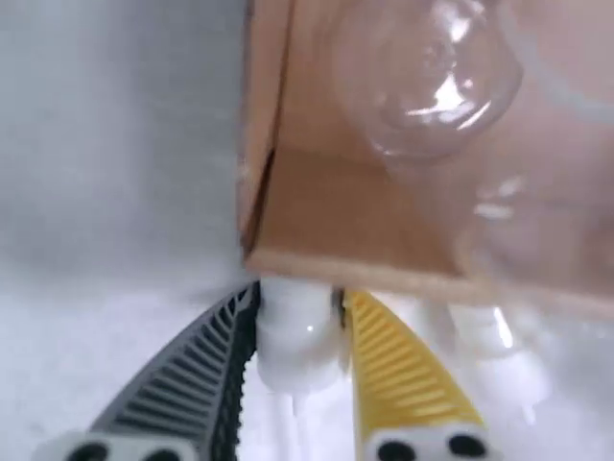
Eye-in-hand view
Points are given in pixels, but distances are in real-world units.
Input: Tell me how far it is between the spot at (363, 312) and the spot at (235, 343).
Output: About 33 millimetres apart.
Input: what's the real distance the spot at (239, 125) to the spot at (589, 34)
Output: Approximately 89 millimetres.
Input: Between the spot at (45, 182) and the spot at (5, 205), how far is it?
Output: Looks like 14 millimetres.
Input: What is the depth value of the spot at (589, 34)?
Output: 104 millimetres, roughly.
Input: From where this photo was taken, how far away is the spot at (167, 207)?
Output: Its depth is about 125 millimetres.
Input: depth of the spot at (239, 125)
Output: It's about 116 millimetres away.
